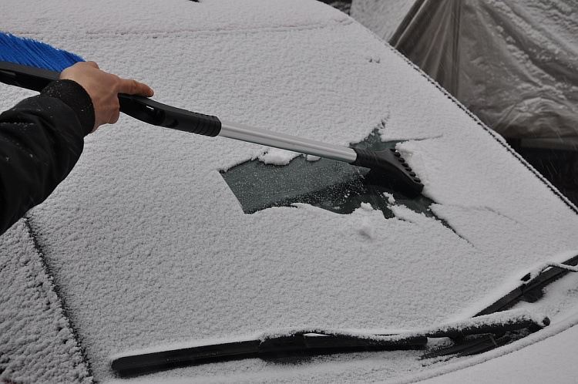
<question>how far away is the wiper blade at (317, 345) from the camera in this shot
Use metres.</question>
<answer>Approx. 1.27 meters.</answer>
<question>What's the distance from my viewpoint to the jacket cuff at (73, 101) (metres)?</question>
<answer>Approx. 1.12 meters.</answer>
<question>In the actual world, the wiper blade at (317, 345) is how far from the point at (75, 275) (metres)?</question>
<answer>Approx. 0.35 meters.</answer>
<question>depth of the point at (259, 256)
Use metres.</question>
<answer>Approx. 1.35 meters.</answer>
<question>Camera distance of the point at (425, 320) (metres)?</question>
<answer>Approx. 1.38 meters.</answer>
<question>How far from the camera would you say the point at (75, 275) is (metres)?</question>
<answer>Approx. 1.23 meters.</answer>
